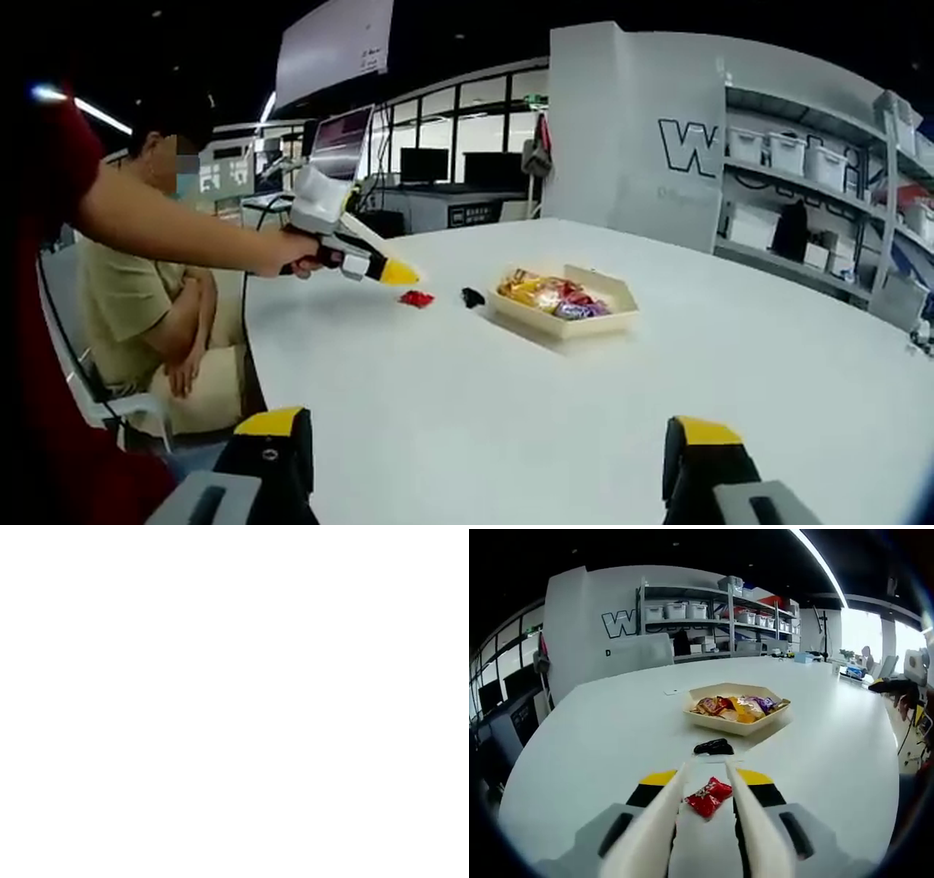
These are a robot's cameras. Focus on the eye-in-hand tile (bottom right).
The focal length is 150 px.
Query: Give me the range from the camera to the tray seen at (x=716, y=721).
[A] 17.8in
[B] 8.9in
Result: B
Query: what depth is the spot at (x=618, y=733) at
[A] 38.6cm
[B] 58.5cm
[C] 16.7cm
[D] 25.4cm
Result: D
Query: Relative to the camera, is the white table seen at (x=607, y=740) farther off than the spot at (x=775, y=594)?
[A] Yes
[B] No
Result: B
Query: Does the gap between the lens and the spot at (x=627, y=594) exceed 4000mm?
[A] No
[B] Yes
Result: A
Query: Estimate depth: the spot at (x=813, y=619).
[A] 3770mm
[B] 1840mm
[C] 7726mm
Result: A
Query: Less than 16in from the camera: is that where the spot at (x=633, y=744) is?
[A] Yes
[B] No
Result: A
